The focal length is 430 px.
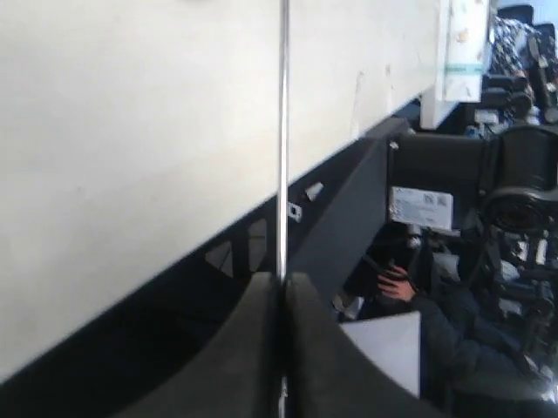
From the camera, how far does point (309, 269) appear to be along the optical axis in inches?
15.75

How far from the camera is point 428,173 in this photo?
0.431 metres

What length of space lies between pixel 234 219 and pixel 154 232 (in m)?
0.062

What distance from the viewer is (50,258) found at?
14.3 centimetres

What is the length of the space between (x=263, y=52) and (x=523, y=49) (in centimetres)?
125.5

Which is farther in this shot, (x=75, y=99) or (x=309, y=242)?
(x=309, y=242)

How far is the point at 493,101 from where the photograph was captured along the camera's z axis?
50.65 inches

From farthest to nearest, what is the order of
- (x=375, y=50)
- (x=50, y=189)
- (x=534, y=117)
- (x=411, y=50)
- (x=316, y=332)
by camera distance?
1. (x=534, y=117)
2. (x=411, y=50)
3. (x=375, y=50)
4. (x=50, y=189)
5. (x=316, y=332)

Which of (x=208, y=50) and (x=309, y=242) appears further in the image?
(x=309, y=242)

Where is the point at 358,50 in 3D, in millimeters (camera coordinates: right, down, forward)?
(77, -131, 406)

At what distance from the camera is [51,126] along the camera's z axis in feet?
0.461

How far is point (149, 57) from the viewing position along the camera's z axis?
17.5cm

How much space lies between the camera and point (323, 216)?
1.287 feet

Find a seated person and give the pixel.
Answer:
(453, 323)

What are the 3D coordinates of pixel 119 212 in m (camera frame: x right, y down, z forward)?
(-0.061, 0.009, 0.167)

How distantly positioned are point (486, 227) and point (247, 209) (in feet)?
0.898

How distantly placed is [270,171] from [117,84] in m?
0.127

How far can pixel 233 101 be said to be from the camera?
9.07 inches
